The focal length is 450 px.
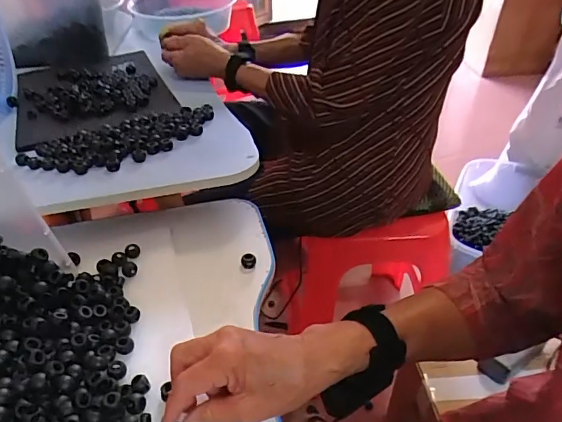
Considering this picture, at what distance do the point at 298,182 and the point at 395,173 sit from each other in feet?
0.54

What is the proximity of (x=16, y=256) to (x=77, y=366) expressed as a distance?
142mm

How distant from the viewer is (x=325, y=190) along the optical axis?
2.634 feet

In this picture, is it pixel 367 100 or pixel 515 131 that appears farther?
pixel 515 131

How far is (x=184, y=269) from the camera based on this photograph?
538 mm

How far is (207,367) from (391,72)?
53.5cm

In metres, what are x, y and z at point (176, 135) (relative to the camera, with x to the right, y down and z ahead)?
(-0.150, -0.105, 0.654)

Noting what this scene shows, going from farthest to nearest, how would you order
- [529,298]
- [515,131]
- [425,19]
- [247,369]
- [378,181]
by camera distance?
[515,131] > [378,181] > [425,19] > [529,298] > [247,369]

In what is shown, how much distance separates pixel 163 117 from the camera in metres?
0.69

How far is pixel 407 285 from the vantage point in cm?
132.4

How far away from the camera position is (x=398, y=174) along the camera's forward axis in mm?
783

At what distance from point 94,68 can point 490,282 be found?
2.594 ft

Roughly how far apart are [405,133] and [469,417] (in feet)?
1.46

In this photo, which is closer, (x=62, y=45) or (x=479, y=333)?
(x=479, y=333)

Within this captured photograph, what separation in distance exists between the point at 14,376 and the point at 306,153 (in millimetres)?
592

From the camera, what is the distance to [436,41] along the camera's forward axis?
703 millimetres

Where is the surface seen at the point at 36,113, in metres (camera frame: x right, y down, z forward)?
(-0.403, -0.160, 0.746)

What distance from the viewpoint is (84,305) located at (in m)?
0.44

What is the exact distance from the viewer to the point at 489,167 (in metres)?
1.62

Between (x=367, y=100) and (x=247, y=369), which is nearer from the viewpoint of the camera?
(x=247, y=369)

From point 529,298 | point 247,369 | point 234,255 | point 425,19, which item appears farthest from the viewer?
point 425,19

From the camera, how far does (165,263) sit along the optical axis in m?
0.54

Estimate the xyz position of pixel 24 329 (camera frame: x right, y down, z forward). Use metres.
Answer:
(-0.240, 0.111, 0.401)
